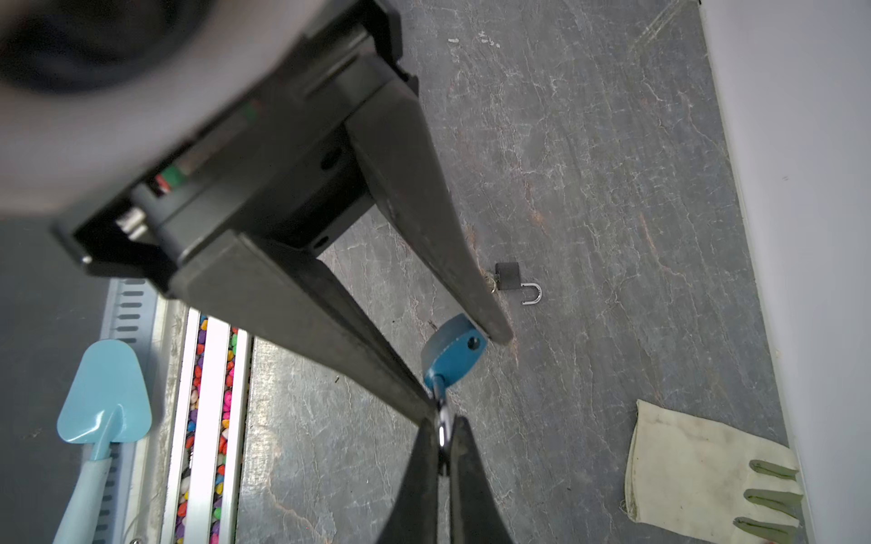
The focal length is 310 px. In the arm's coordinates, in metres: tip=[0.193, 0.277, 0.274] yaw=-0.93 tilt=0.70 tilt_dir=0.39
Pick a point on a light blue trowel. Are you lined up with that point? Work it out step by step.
Light blue trowel: at (107, 410)
Spot straight below the gripper: (436, 435)
Offset right in the picture ≈ -0.255 m
Offset up in the picture ≈ -0.037 m (measured parallel to the ground, though from here the point appears above the landing spot)
Picture right, in the arm's axes = (cos(yaw), sin(yaw)) = (cos(-0.93), sin(-0.93)) = (0.598, -0.802)
Picture up, in the arm's axes = (-sin(yaw), cos(yaw)) = (0.802, 0.598)
Move = offset right × picture right + offset up × picture up = -0.255 × (0.598, -0.802) + (-0.037) × (0.802, 0.598) = (-0.182, 0.182) m
Target = tip + move = (0.193, 0.277) + (-0.182, 0.182) = (0.011, 0.459) m
Distance to move = √((-0.182)² + 0.182²) = 0.257 m
Lined up (within 0.02 m)? 0.257 ≥ 0.02, so no
